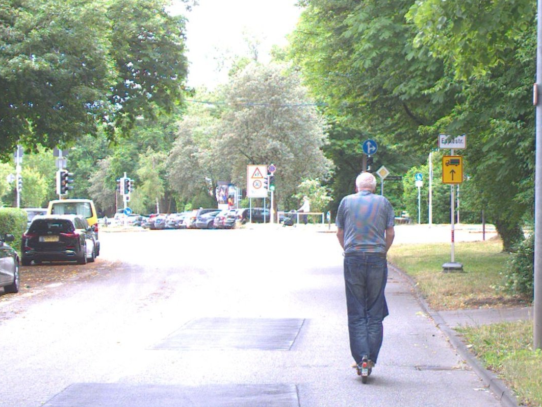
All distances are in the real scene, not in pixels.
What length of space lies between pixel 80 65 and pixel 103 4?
1.66 meters

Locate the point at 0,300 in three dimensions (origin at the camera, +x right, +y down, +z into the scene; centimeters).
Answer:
(-454, 161, 2940)

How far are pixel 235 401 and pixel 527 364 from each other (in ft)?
10.00

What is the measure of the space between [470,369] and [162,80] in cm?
3131

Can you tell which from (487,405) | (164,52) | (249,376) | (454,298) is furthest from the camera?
(164,52)

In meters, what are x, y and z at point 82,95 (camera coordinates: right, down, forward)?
(-4.42, -2.52, 41.11)

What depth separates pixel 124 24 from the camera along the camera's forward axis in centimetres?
3705

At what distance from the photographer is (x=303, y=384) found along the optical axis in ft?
51.3

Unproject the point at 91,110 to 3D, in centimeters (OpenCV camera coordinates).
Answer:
(-449, -230, 4377)

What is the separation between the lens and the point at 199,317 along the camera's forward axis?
83.1ft

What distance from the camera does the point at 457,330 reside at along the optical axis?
75.6ft

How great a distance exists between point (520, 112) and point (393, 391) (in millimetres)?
16634

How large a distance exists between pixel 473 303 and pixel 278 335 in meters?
7.31

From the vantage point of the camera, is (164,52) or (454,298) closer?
(454,298)

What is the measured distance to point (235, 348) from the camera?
19.7 m

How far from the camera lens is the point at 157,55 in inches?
1851

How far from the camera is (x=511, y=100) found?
32.2 meters

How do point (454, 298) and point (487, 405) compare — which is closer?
point (487, 405)

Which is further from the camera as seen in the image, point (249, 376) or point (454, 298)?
point (454, 298)

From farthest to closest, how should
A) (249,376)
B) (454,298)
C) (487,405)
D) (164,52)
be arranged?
1. (164,52)
2. (454,298)
3. (249,376)
4. (487,405)

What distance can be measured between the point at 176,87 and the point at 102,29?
13.0 meters

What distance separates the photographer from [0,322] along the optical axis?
24008 mm

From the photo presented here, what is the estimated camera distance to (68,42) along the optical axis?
38.3m
